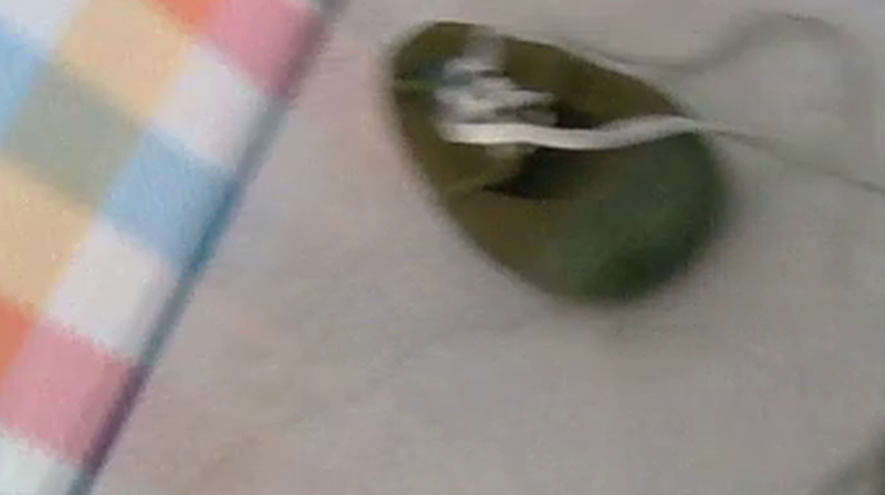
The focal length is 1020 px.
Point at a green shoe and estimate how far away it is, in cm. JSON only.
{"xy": [593, 224], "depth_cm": 40.2}
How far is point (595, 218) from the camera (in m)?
0.402
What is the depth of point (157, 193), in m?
0.817
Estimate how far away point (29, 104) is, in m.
0.753
